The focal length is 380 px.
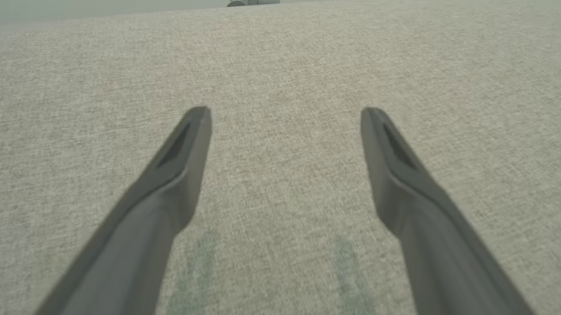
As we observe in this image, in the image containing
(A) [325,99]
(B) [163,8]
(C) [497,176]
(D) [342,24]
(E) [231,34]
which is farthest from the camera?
(B) [163,8]

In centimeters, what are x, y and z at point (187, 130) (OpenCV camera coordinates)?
(-2.3, -0.7, 9.2)

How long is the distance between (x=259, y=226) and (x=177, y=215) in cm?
6.3

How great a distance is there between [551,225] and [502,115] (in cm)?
6.9

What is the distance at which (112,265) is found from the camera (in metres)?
0.065

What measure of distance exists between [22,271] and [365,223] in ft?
0.382

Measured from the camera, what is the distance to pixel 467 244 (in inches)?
2.70

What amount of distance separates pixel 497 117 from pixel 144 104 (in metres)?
0.184

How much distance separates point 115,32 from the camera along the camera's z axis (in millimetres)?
249

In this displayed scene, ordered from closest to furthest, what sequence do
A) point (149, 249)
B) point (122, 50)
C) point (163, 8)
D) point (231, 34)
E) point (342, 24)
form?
point (149, 249) → point (122, 50) → point (231, 34) → point (342, 24) → point (163, 8)

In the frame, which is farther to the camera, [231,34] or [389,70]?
[231,34]

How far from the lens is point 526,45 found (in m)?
0.267

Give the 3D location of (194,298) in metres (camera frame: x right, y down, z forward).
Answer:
(-0.026, 0.043, 0.121)

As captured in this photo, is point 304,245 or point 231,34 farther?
point 231,34

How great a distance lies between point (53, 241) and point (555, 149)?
0.220 m

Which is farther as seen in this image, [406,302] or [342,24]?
[342,24]

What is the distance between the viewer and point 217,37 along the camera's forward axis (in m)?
0.248

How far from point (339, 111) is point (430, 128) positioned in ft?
0.149

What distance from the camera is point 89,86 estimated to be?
19.2 cm

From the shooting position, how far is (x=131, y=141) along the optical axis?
0.164m

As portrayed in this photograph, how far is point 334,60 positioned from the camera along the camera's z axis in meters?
0.230

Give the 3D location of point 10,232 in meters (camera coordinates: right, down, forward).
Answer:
(-0.093, 0.026, 0.131)

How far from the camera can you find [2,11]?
50.2cm
